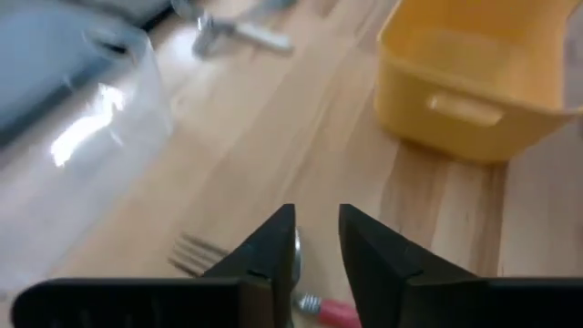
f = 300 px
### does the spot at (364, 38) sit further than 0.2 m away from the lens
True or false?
True.

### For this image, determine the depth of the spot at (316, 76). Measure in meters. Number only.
0.312

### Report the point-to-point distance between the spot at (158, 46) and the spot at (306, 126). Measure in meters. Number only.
0.211

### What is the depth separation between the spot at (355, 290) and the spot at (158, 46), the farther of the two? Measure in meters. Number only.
0.257

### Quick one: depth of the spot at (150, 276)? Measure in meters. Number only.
0.200

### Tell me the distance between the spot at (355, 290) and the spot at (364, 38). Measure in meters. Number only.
0.329

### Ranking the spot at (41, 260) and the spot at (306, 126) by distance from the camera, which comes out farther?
spot at (306, 126)

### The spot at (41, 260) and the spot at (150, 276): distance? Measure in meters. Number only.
0.074

